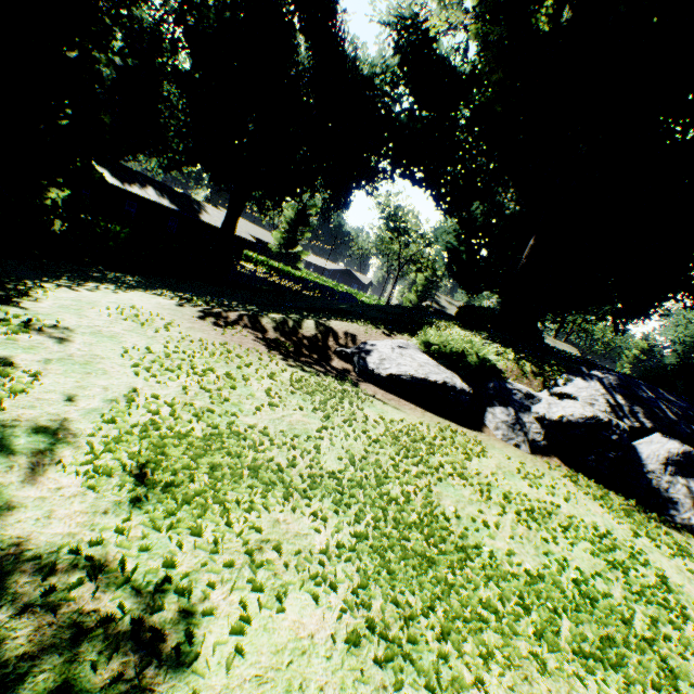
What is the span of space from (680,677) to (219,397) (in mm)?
6465

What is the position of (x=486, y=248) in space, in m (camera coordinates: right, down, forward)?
(15.92, -11.22, 39.66)

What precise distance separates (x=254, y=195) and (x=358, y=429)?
45.7 m

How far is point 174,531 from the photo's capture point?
292 cm

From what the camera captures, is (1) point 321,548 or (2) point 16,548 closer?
(2) point 16,548

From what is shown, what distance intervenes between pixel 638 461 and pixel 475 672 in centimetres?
962

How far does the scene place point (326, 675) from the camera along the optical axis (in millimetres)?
2344

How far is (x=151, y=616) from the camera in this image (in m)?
2.28

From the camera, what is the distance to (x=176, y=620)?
2.31 metres

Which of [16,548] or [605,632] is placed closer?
[16,548]

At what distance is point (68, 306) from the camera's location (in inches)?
284

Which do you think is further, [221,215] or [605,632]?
[221,215]

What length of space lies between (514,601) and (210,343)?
285 inches

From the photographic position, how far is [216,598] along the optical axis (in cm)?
255

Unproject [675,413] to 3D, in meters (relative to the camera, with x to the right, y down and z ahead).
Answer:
(10.04, 2.04, 10.62)

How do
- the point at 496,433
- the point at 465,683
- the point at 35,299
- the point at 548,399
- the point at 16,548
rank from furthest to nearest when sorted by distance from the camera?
1. the point at 548,399
2. the point at 496,433
3. the point at 35,299
4. the point at 465,683
5. the point at 16,548

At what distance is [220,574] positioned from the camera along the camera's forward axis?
2748 mm

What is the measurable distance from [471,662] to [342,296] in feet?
110

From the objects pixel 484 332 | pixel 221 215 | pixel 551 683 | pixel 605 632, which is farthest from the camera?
pixel 221 215

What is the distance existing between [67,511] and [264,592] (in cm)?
169

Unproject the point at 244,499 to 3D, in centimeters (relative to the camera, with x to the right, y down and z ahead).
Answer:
(-109, 161, 368)

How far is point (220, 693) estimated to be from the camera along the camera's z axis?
2.04 m

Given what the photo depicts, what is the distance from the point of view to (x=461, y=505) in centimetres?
536
